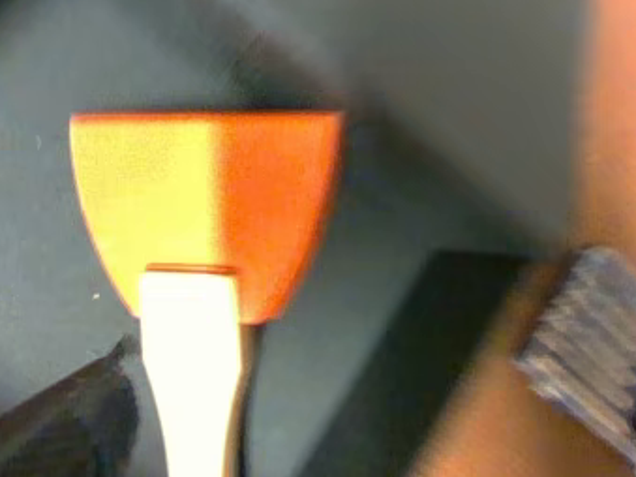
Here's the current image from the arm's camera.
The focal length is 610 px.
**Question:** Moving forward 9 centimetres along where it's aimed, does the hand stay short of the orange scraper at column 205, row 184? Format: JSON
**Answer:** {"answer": true}

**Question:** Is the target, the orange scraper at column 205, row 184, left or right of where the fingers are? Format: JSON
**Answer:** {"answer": "left"}

